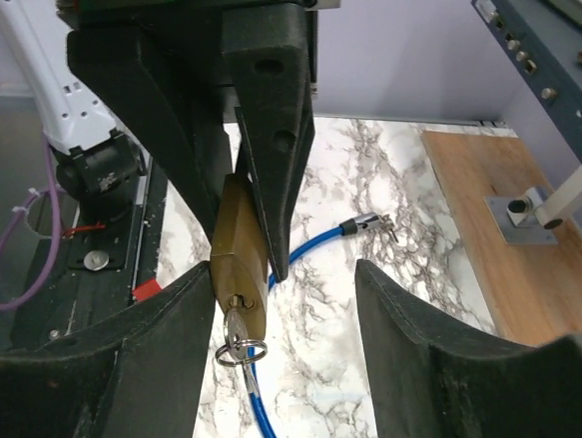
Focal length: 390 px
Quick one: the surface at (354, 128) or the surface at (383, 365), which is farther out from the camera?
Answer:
surface at (354, 128)
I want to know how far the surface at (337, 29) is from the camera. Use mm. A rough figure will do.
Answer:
685
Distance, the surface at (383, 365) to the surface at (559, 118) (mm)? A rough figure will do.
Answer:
395
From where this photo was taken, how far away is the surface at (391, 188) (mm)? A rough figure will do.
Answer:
677
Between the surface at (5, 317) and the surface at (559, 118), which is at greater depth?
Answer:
surface at (5, 317)
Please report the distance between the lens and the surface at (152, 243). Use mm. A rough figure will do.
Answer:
551
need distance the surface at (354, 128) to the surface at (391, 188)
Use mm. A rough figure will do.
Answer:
159
